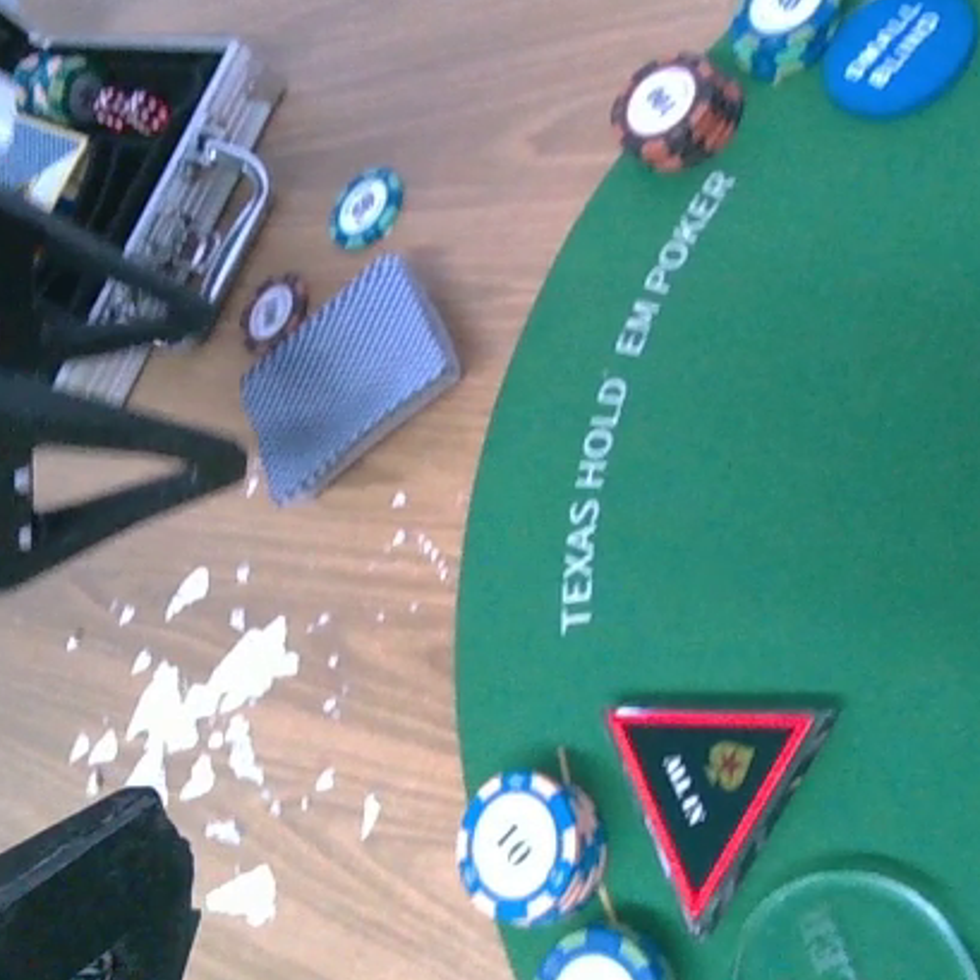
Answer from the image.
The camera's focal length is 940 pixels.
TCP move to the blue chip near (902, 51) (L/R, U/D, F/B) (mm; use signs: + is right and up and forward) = [+88, +72, +263]
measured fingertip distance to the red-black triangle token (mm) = 160
